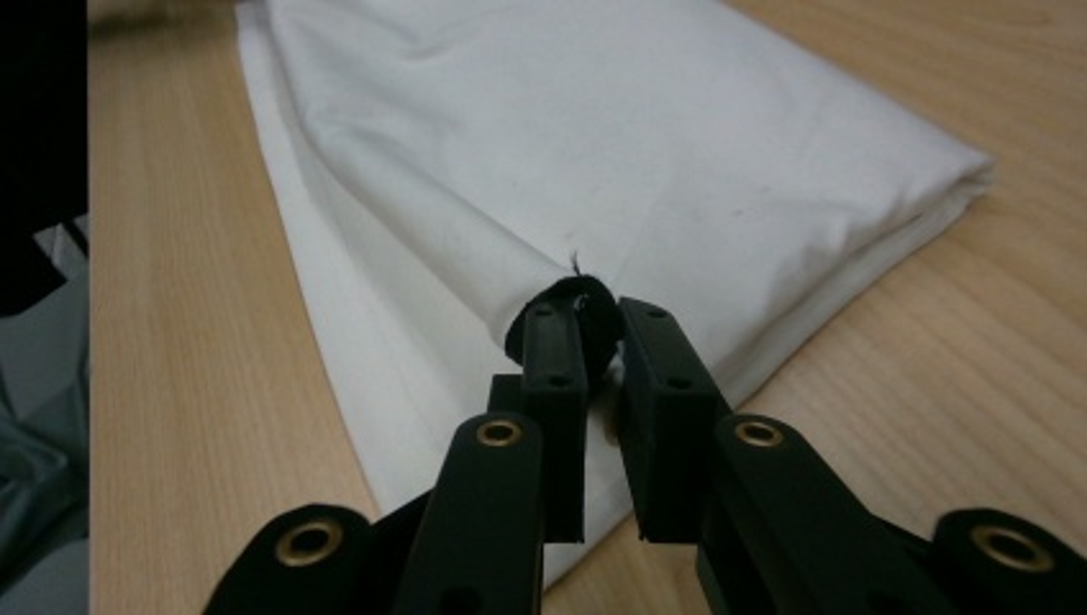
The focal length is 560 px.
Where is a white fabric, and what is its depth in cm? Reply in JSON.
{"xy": [501, 134], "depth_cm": 21.5}
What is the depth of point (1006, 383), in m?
0.128
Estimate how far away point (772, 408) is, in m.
0.133
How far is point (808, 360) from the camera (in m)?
0.135
